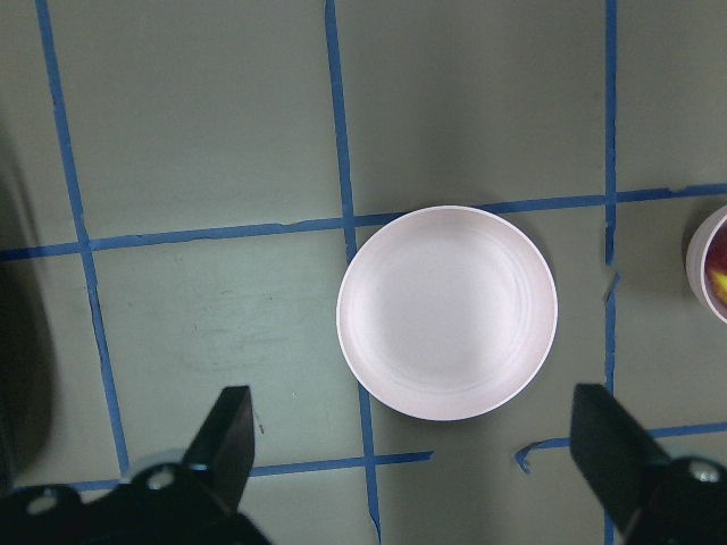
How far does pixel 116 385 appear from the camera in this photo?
0.50m

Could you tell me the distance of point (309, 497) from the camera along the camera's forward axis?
0.53m

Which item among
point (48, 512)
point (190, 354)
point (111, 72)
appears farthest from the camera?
point (190, 354)

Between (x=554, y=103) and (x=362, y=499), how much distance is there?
0.42 m

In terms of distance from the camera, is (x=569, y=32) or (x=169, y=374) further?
(x=169, y=374)

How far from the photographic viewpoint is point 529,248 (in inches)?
18.20

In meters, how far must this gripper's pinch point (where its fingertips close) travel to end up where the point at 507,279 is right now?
0.35

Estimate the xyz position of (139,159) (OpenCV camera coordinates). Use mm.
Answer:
(-204, -97, 465)

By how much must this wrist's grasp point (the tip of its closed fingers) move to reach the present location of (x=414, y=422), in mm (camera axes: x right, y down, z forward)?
(29, 110, 360)

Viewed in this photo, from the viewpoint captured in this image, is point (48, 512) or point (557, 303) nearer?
point (48, 512)

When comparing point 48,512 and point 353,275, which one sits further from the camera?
point 353,275

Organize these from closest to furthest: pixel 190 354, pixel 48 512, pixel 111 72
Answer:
pixel 48 512 → pixel 111 72 → pixel 190 354

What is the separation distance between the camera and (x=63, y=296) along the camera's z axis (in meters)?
0.48

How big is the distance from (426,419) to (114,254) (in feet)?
1.06

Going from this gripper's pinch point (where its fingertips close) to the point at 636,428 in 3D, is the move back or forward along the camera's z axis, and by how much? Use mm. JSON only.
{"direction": "back", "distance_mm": 41}

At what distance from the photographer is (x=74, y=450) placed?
51.3 centimetres

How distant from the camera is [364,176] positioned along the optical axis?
474mm

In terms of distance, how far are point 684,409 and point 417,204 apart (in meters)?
0.34

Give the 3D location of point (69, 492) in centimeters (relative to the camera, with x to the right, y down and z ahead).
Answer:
(-5.6, 4.1, 9.8)

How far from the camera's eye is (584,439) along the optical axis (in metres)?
0.14

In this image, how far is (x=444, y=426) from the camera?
1.709 feet

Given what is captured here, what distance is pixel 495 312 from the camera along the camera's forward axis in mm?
496

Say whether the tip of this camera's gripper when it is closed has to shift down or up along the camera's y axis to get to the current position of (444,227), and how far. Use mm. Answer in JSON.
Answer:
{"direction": "up", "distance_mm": 77}

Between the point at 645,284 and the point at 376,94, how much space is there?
30.6 cm

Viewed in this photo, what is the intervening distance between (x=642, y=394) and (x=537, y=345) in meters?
0.13

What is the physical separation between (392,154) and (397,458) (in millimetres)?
293

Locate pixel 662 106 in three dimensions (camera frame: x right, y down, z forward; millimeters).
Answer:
(258, -146, 471)
